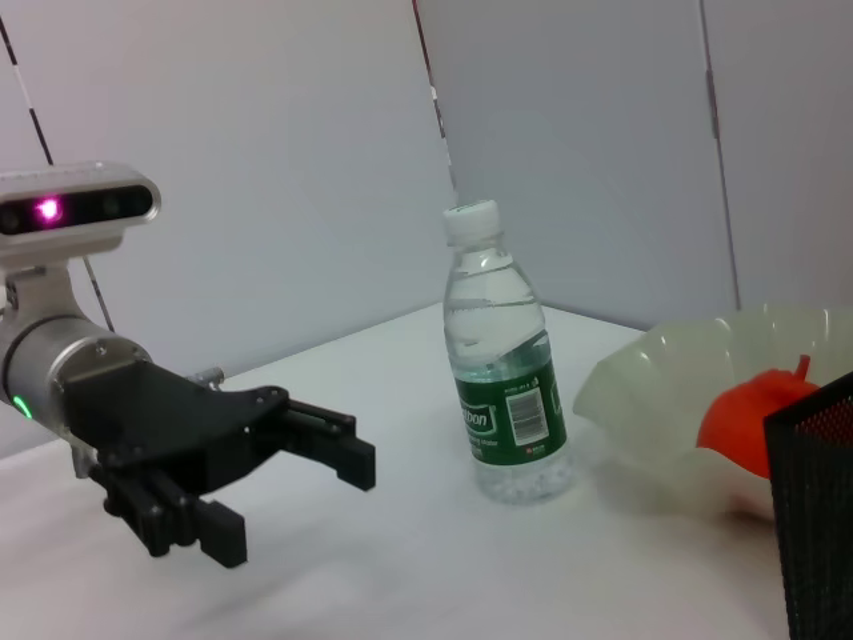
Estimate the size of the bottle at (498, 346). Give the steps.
Real size ≈ 17.7 cm
Edges: (467, 205), (533, 502)
Size in the image = √((533 - 467)² + (502 - 205)²) = 304 px
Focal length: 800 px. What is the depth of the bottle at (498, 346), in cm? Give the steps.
Depth = focal length × real size / size in the image = 800 × 17.7 / 304 = 46.6 cm
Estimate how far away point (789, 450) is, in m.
0.282
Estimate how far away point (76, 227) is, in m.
0.395
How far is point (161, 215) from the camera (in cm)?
80.8
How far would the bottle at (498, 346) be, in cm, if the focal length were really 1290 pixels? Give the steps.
Depth = focal length × real size / size in the image = 1290 × 17.7 / 304 = 75.1 cm
